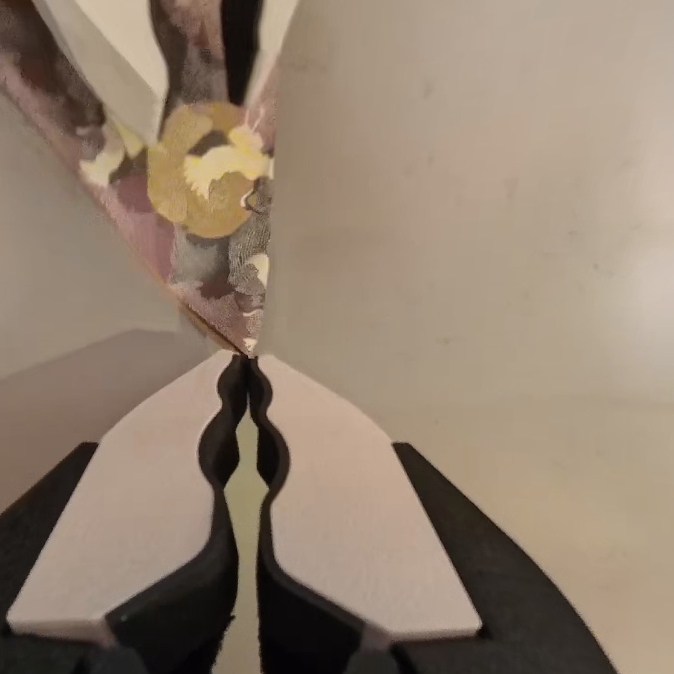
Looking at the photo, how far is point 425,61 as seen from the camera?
0.22 metres

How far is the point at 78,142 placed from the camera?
0.14m

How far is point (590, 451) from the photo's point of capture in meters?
0.26

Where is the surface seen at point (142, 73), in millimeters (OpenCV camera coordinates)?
(-45, -59, 113)

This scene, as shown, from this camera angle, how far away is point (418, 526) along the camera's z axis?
0.08 metres

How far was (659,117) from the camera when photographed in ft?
0.97

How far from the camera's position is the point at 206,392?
0.10 metres

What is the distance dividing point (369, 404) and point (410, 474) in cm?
10.3

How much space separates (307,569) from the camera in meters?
0.07

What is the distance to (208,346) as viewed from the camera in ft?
0.52

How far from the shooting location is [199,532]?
0.07 meters

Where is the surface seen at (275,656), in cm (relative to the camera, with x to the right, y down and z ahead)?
(-2.2, 11.4, 15.8)

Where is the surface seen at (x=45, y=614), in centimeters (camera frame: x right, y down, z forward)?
(-3.8, 3.6, 5.3)
